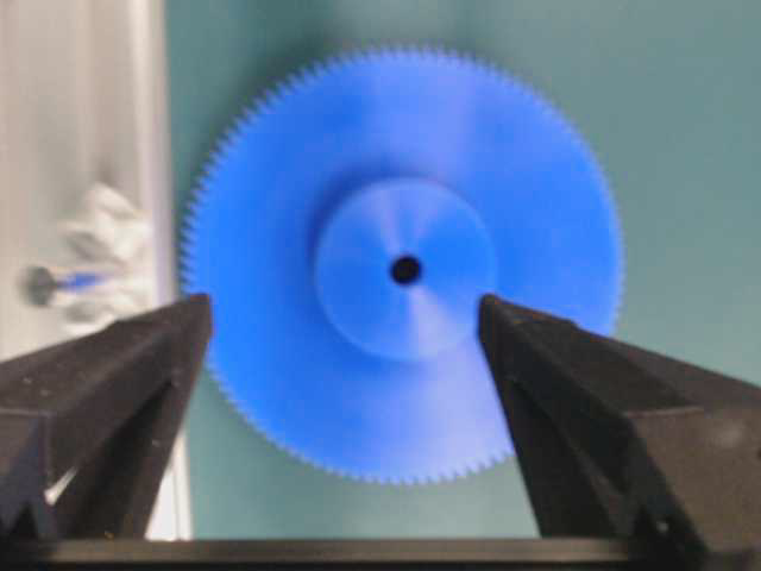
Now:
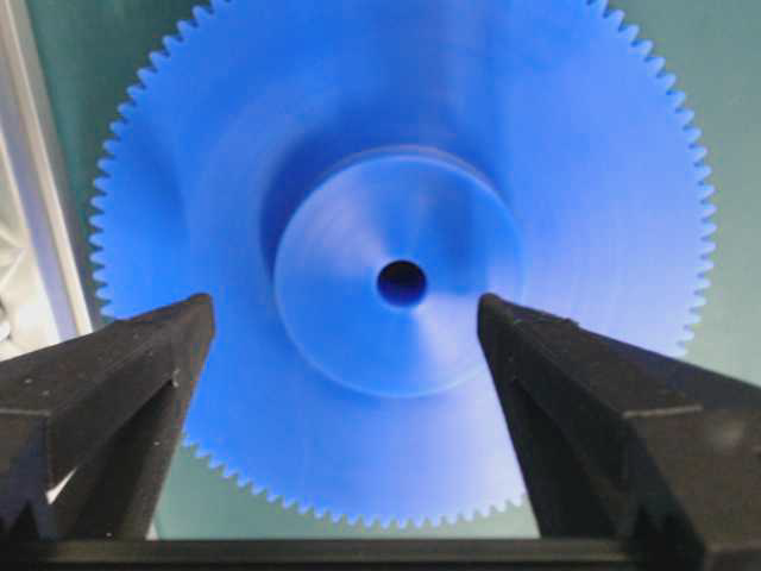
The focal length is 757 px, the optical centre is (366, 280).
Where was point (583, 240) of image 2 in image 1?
[534, 256]
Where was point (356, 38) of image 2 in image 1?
[386, 107]
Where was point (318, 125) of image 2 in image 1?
[356, 162]
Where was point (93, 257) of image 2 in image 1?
[187, 243]
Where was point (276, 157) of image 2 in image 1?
[326, 181]
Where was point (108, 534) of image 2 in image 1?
on the gripper
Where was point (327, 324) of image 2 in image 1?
[352, 298]
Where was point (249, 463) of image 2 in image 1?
[278, 419]
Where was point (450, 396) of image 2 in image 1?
[436, 371]
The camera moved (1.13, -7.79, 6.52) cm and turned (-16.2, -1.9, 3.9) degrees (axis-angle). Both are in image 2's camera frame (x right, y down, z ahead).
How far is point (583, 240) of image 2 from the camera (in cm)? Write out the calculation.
Same point in image 1: (534, 256)
Lens distortion: small
With the camera's turn undone = (534, 256) rotated by (16.2, 1.9, -3.9) degrees = (561, 19)
Parallax in y = 19 - 240 = -221 px
Pixels from centre = 19 - 280 = -261 px
Depth = (focal length * move down - pixels from centre * move ahead) / parallax = (757 * (-7.79) - (-261) * 6.52) / (-221) = (-5897.03 - (-1701.72)) / (-221) = -4195.31 / (-221) = 19.0 cm
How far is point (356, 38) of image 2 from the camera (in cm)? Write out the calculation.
Same point in image 1: (386, 107)
Lens distortion: small
With the camera's turn undone = (386, 107) rotated by (16.2, 1.9, -3.9) degrees = (394, -143)
Parallax in y = -143 - 38 = -181 px
Pixels from centre = -143 - 280 = -423 px
Depth = (focal length * move down - pixels from centre * move ahead) / parallax = (757 * (-7.79) - (-423) * 6.52) / (-181) = (-5897.03 - (-2757.96)) / (-181) = -3139.07 / (-181) = 17.3 cm
